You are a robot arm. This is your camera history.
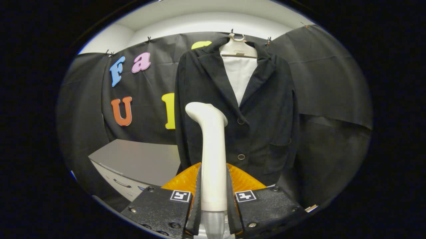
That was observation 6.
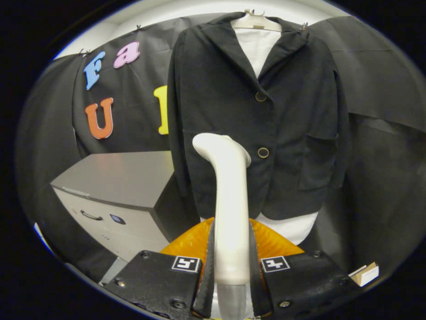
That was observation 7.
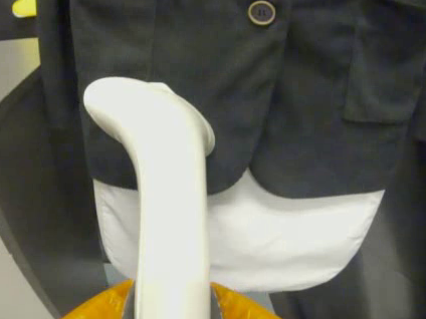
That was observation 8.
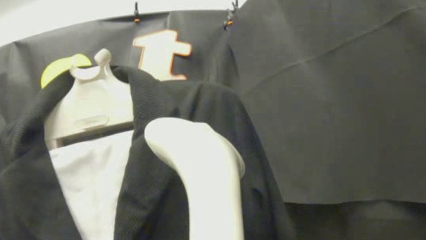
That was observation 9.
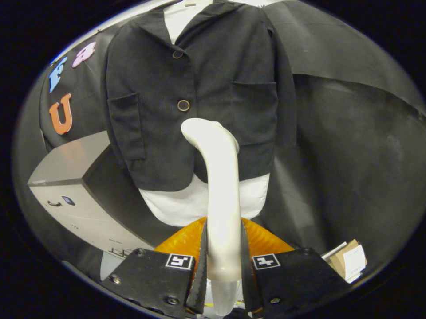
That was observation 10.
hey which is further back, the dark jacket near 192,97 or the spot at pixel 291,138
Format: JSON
{"value": "spot at pixel 291,138"}
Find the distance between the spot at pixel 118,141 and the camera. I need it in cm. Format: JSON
{"value_cm": 26.3}
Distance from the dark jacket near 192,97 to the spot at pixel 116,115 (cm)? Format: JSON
{"value_cm": 16.4}
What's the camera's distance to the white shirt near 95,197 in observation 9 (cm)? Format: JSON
{"value_cm": 27.4}
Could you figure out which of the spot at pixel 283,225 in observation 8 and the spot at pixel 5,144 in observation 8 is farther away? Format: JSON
{"value": "spot at pixel 283,225 in observation 8"}
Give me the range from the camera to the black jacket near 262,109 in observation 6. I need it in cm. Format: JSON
{"value_cm": 30.5}
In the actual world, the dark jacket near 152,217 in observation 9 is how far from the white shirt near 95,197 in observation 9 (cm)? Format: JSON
{"value_cm": 7.9}
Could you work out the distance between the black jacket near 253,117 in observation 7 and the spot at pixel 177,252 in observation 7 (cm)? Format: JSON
{"value_cm": 27.5}
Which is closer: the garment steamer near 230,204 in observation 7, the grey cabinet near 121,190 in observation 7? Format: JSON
{"value": "garment steamer"}
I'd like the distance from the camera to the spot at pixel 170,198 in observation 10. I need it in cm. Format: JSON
{"value_cm": 33.6}
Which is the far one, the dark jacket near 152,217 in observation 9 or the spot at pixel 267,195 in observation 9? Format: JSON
{"value": "spot at pixel 267,195 in observation 9"}
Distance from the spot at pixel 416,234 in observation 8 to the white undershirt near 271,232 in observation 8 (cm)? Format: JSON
{"value_cm": 57.8}
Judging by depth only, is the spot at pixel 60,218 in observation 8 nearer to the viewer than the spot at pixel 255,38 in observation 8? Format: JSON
{"value": false}
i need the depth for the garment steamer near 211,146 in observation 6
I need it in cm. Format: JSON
{"value_cm": 12.8}
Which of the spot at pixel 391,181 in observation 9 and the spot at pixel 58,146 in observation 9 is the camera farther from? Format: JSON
{"value": "spot at pixel 391,181 in observation 9"}
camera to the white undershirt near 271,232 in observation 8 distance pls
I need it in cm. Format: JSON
{"value_cm": 35.6}
